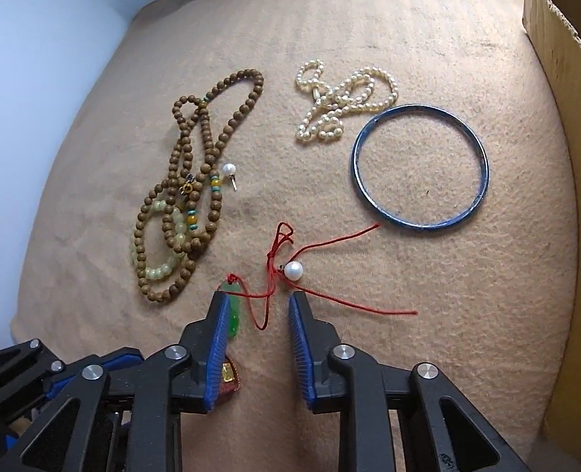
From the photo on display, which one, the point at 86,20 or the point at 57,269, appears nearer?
the point at 57,269

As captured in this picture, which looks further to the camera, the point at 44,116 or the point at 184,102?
the point at 44,116

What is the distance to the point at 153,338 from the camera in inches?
6.20

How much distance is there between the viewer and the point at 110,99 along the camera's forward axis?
31.1 cm

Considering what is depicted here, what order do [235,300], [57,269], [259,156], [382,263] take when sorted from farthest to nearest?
[57,269]
[259,156]
[235,300]
[382,263]

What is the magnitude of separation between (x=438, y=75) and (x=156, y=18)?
533mm

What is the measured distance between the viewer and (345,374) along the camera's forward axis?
0.235 feet

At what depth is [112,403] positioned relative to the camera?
58 millimetres

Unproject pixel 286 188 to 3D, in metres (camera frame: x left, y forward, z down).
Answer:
(0.002, 0.147, -0.025)

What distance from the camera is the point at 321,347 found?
0.271ft

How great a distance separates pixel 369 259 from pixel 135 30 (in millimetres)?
632

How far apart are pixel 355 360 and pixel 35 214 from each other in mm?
541

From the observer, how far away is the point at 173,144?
0.203m

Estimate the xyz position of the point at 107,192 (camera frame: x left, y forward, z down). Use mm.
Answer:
(180, 231, -43)

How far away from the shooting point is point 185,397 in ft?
0.207

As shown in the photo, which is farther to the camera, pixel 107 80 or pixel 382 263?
pixel 107 80

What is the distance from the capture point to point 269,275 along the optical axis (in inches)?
5.35

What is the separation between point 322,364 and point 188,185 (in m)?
0.135

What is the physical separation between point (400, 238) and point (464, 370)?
0.216 ft

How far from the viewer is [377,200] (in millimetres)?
126

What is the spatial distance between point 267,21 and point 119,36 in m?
0.456

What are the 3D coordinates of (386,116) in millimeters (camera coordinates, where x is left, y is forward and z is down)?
(-54, 135, -64)

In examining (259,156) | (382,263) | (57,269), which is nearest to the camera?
(382,263)
